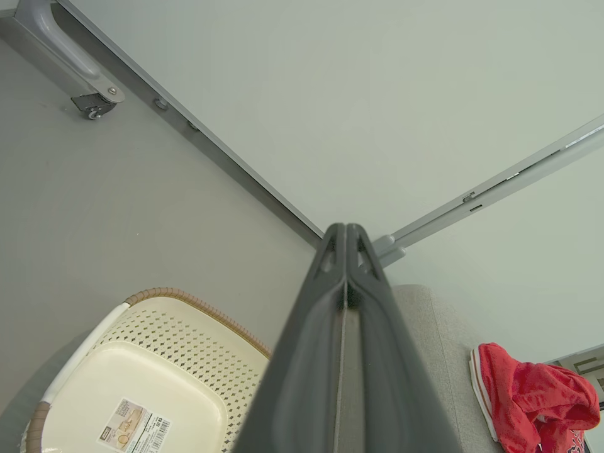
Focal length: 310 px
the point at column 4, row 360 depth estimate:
15.8 inches
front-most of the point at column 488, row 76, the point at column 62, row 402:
The point at column 62, row 402
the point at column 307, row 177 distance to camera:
32.4 inches
